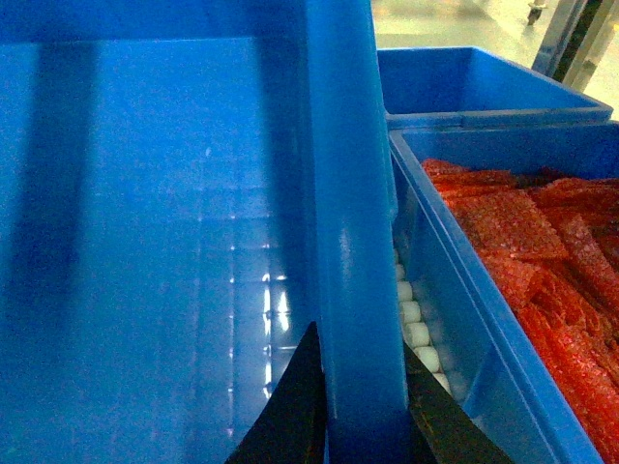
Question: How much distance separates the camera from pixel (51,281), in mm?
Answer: 232

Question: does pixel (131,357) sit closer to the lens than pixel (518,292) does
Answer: yes

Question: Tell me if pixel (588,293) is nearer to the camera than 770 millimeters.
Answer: yes

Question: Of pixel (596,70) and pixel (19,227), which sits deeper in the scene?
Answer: pixel (596,70)

